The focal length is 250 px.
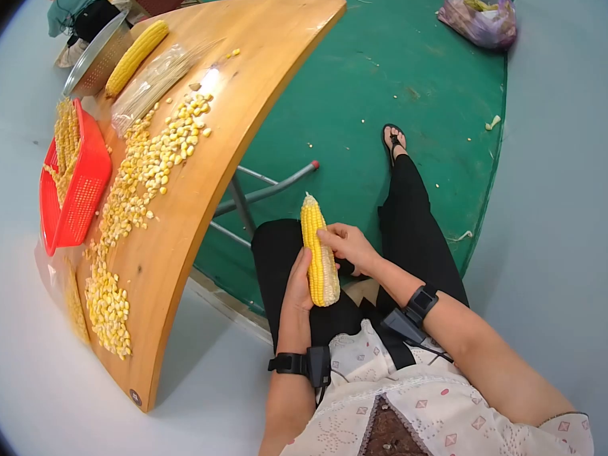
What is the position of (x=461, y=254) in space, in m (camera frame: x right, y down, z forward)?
(0.644, 0.106, 0.858)

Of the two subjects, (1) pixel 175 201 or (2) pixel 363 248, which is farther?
(2) pixel 363 248

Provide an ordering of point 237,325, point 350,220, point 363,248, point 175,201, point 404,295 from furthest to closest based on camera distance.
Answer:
1. point 350,220
2. point 237,325
3. point 363,248
4. point 404,295
5. point 175,201

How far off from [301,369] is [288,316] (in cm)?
9.5

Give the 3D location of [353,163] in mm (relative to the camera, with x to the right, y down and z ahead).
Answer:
(198, -265, 969)

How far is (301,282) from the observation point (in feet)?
1.346

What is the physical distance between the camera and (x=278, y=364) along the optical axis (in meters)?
0.361

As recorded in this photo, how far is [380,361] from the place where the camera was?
305mm

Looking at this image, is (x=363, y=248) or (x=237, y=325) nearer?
(x=363, y=248)

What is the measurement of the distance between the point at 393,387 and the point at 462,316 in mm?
150

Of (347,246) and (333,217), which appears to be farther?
(333,217)

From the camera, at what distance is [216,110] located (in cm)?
27.8

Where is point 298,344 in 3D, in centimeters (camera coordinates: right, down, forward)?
(-1.1, 19.4, 37.8)

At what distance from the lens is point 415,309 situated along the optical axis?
32.8 centimetres

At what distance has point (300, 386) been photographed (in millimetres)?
330

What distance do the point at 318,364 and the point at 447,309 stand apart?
0.214m

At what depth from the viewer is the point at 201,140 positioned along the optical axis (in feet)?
0.907

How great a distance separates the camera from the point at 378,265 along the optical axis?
14.60 inches

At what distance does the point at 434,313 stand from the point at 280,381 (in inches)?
10.33

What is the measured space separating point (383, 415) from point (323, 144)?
98.0 cm

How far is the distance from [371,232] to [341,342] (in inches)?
24.38

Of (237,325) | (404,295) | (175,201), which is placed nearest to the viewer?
(175,201)

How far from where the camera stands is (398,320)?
331mm
